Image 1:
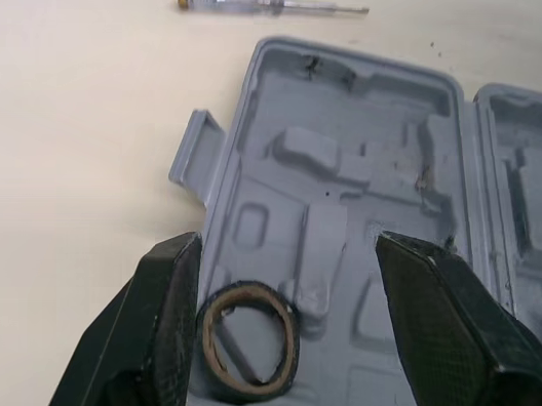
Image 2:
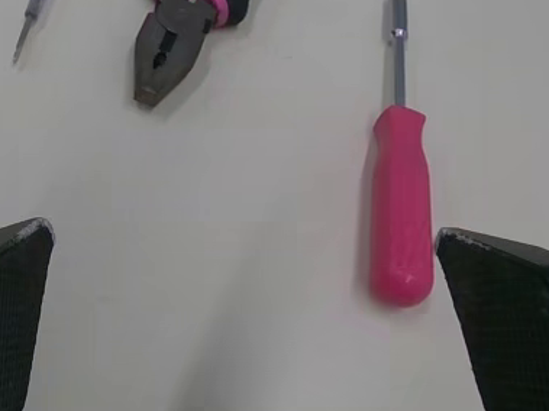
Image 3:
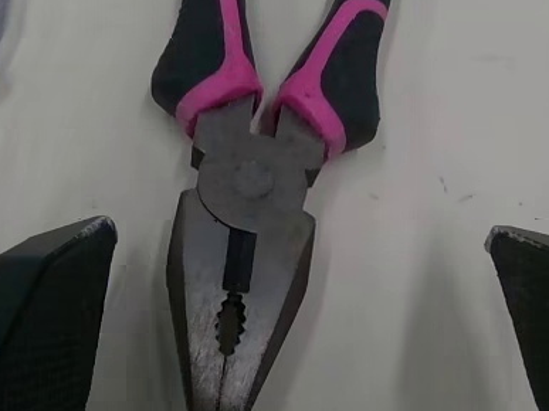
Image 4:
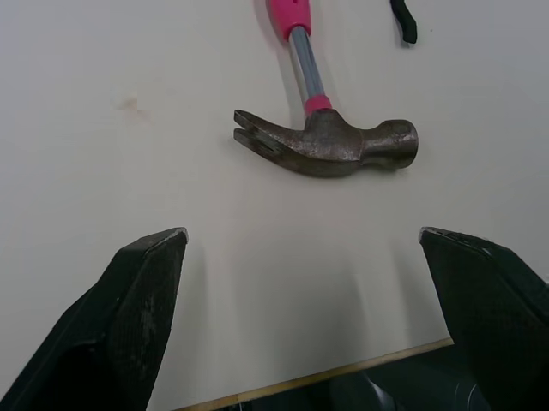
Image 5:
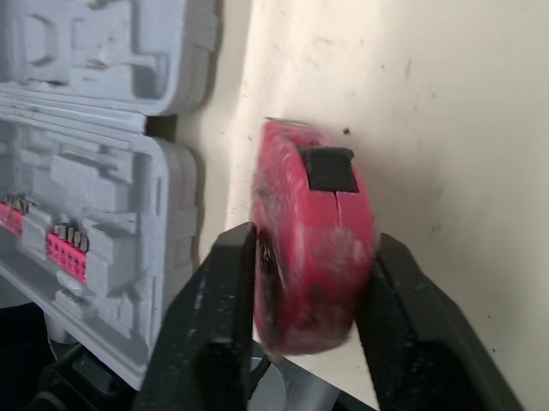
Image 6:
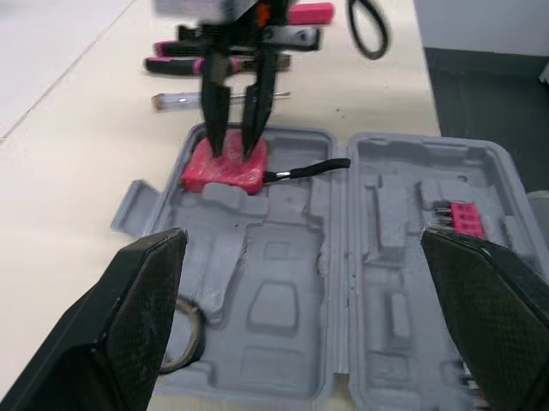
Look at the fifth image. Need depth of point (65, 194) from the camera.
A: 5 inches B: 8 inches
B: 8 inches
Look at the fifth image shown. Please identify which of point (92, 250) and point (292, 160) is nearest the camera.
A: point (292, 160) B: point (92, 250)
A: point (292, 160)
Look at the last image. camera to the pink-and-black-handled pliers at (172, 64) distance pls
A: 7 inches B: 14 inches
B: 14 inches
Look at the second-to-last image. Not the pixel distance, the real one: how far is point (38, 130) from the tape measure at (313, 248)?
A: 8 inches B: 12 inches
A: 8 inches
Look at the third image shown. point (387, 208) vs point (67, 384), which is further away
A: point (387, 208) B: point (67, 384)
A: point (387, 208)
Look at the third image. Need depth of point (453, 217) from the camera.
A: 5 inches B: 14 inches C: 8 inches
A: 5 inches
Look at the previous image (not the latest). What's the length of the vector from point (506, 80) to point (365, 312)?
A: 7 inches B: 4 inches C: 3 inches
C: 3 inches
